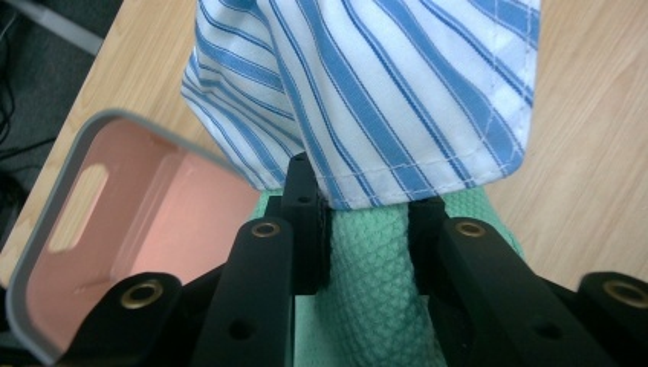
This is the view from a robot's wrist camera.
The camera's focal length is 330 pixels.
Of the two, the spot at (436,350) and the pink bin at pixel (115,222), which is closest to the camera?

The spot at (436,350) is nearer.

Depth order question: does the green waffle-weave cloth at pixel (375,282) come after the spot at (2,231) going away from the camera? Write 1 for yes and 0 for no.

0

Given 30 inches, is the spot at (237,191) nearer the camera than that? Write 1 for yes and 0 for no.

1

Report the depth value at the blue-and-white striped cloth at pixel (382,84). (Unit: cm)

Its depth is about 7.6 centimeters.

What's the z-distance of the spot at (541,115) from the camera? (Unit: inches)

Maybe 9.9 inches.

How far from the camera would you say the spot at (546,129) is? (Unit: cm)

25.1 centimeters.

